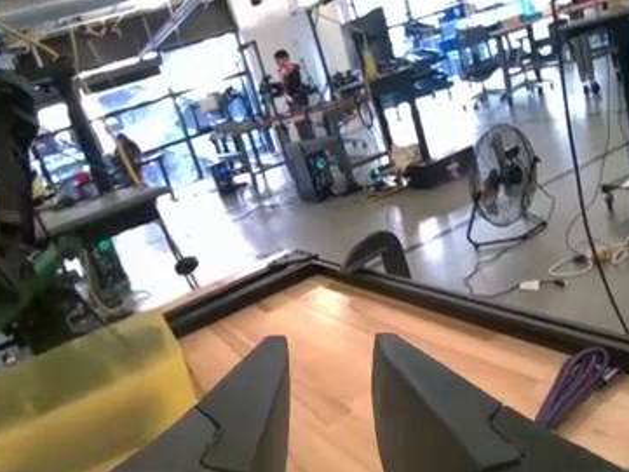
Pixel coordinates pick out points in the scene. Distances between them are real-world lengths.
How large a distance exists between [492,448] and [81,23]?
5878 mm

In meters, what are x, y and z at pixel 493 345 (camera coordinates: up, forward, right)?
(-0.097, 0.503, 0.157)

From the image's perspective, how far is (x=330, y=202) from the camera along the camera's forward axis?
5.102 meters

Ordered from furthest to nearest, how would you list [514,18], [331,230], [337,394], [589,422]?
[514,18] → [331,230] → [337,394] → [589,422]

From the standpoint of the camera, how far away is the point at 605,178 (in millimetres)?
3446

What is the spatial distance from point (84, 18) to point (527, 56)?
3900mm

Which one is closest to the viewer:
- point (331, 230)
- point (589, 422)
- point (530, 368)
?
point (589, 422)

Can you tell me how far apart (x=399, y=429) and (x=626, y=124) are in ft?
12.450

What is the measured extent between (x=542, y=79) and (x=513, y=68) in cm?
28.6

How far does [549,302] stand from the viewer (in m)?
2.328

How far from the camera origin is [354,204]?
478.9 cm

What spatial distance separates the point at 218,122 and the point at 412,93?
178.5 centimetres

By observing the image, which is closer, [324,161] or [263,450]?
[263,450]

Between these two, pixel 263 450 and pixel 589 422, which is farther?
pixel 589 422

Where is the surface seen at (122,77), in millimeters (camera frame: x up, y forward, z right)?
(1442, 5117, -1752)

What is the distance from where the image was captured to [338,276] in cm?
76.1

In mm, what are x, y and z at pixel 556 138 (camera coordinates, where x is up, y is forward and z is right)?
(702, 4242, 1748)

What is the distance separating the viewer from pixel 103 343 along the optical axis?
0.660m

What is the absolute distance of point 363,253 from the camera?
0.741 meters

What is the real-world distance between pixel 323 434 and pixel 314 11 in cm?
517.7

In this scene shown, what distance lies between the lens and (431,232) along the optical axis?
140.42 inches

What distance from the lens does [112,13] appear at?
5152 millimetres

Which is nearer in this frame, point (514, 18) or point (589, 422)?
point (589, 422)
